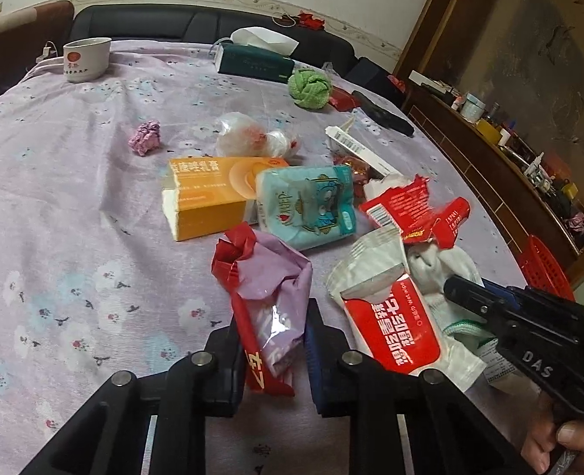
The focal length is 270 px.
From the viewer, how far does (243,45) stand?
0.425 m

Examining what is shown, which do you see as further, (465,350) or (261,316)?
(465,350)

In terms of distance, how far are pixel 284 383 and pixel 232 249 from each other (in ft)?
0.188

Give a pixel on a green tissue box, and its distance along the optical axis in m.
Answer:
[255,62], 0.424 m

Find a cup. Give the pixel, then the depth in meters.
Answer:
[86,59], 0.245 meters

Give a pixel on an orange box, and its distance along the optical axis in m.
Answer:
[209, 196], 0.163 m

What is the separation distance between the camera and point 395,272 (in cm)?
14.3

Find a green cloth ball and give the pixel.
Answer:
(309, 89)

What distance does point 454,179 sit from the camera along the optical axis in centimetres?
45.5

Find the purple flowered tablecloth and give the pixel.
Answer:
(39, 218)

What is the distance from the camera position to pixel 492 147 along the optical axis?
0.692 meters

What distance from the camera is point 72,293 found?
0.108 m

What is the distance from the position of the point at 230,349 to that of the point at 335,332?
0.037 m

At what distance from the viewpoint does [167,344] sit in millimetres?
116

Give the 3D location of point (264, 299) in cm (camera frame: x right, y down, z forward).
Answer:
(-1.0, 2.2, 9.3)

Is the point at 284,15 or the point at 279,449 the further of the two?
the point at 284,15

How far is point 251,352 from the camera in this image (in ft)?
0.266

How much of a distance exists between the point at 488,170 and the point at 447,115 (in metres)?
0.354

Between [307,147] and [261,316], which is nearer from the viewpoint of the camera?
[261,316]

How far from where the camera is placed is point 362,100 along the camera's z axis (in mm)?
536

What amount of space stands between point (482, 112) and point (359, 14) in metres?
1.087

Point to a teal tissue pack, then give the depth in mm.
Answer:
(307,205), 174 mm

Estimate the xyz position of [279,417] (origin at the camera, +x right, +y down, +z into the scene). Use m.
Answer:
(-0.005, 0.089, 0.111)
